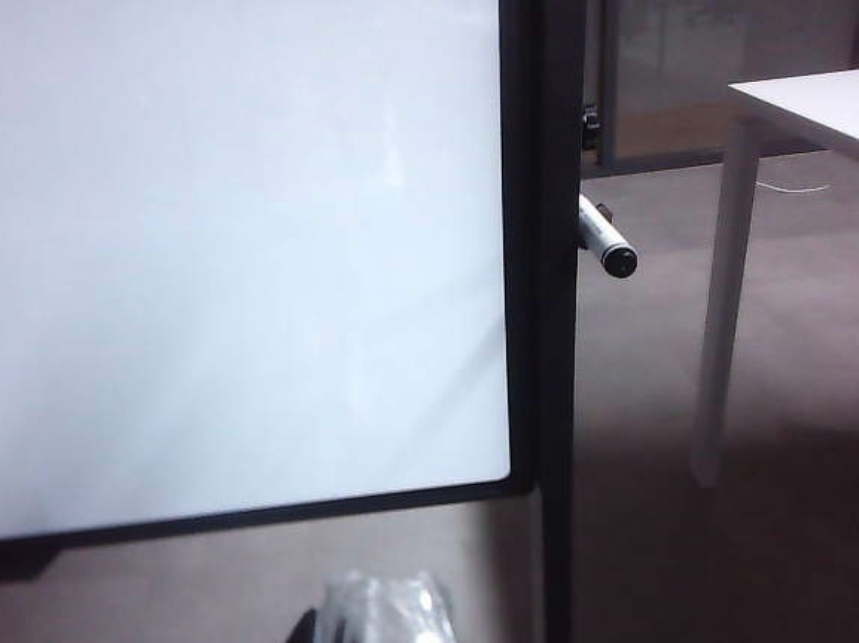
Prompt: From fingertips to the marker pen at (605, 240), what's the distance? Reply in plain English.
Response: Right now, the marker pen at (605, 240) is 12 inches from the gripper tips.

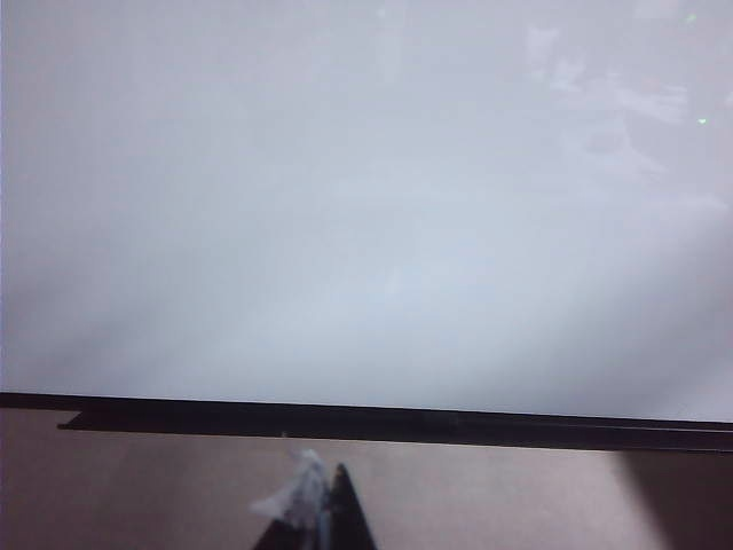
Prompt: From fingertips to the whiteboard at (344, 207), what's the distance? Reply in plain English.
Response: Right now, the whiteboard at (344, 207) is 12 inches from the gripper tips.

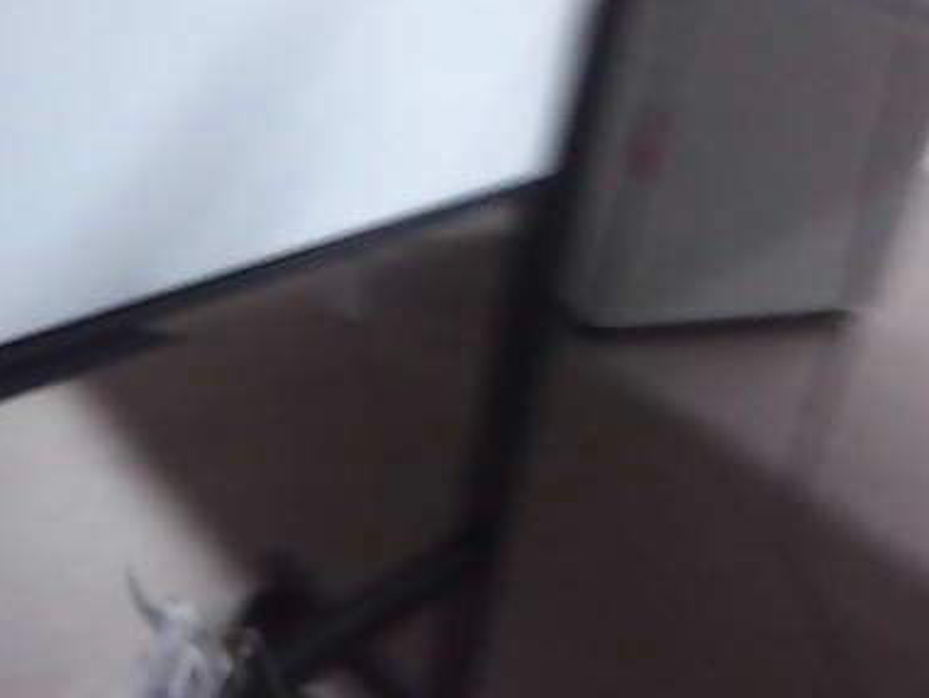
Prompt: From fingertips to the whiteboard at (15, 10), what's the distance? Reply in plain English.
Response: Right now, the whiteboard at (15, 10) is 16 inches from the gripper tips.

